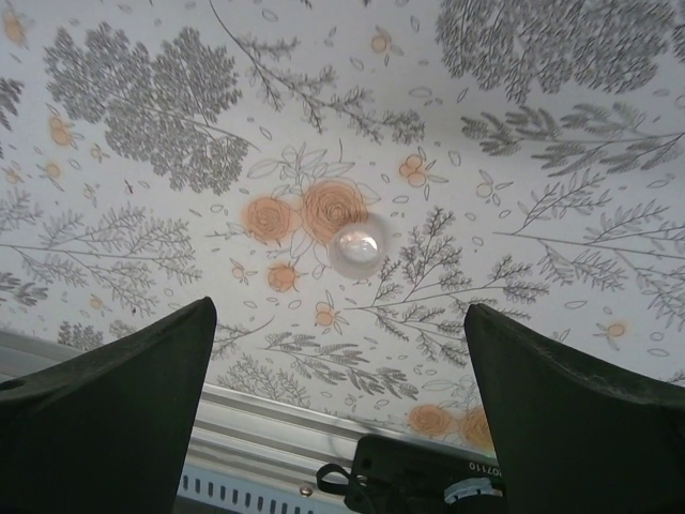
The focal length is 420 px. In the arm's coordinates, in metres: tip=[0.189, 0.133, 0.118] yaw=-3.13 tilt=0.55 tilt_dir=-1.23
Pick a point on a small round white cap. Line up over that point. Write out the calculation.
Small round white cap: at (356, 246)
Spot straight below the gripper: (377, 227)
Gap right in the image ≈ -0.012 m
Gap up in the image ≈ -0.014 m
Image right, in the arm's axes = (cos(yaw), sin(yaw)) = (cos(-3.13), sin(-3.13)) = (-1.000, -0.012)
Image up, in the arm's axes = (-sin(yaw), cos(yaw)) = (0.012, -1.000)
Move = gap right × image right + gap up × image up = -0.012 × (-1.000, -0.012) + (-0.014) × (0.012, -1.000) = (0.012, 0.014) m
Target = tip + move = (0.189, 0.133) + (0.012, 0.014) = (0.201, 0.147) m
Distance to move = √(0.012² + 0.014²) = 0.018 m
Lined up already (within 0.02 m)? 0.018 < 0.02, so yes
